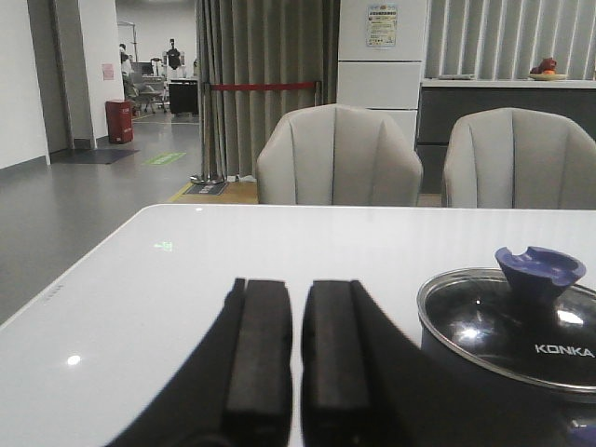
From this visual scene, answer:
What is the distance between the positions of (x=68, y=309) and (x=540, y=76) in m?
3.23

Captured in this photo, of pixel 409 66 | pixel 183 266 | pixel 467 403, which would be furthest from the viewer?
pixel 409 66

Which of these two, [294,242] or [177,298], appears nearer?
[177,298]

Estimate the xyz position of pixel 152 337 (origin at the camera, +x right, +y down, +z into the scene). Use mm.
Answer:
(-152, 140, 476)

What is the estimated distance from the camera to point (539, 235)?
766mm

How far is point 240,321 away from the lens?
0.313 feet

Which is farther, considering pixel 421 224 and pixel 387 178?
pixel 387 178

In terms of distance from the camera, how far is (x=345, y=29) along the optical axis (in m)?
2.87

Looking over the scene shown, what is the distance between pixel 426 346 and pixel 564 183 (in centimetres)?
114.0

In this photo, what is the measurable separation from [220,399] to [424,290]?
1.131ft

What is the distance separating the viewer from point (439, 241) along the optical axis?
0.74 meters

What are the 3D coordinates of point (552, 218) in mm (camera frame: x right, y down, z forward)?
(469, 29, 850)

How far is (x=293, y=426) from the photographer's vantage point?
1.114 feet

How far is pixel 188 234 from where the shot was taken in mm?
756

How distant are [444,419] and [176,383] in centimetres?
4.3

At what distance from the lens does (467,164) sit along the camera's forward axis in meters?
1.27

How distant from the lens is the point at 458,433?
0.218 ft

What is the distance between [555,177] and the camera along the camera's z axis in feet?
4.23

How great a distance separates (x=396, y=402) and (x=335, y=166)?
130.3 centimetres

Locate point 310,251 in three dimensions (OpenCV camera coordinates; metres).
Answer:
(0.018, 0.075, 0.693)

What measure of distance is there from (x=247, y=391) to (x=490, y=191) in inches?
53.25

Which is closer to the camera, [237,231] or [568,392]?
[568,392]

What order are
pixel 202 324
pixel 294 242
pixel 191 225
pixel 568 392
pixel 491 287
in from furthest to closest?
pixel 191 225 > pixel 294 242 > pixel 202 324 > pixel 491 287 > pixel 568 392
